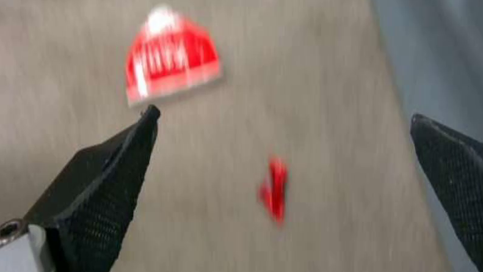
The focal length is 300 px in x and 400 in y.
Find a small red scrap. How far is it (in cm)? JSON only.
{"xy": [275, 189], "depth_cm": 40.3}
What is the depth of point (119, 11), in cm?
63.6
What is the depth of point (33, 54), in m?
0.539
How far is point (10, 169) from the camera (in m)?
0.402
